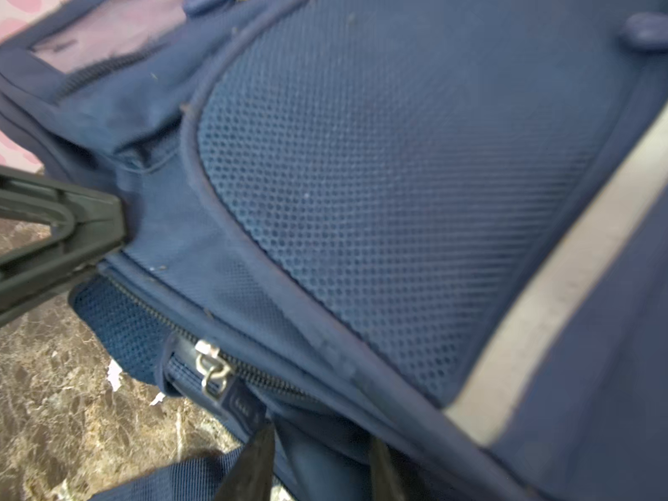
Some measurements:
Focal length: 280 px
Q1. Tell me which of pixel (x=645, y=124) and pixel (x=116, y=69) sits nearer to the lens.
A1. pixel (x=645, y=124)

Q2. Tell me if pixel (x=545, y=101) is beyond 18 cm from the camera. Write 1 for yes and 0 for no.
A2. 0

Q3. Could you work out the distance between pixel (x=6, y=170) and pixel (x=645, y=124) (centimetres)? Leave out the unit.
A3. 17.3

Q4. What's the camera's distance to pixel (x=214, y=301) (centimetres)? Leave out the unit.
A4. 7.4

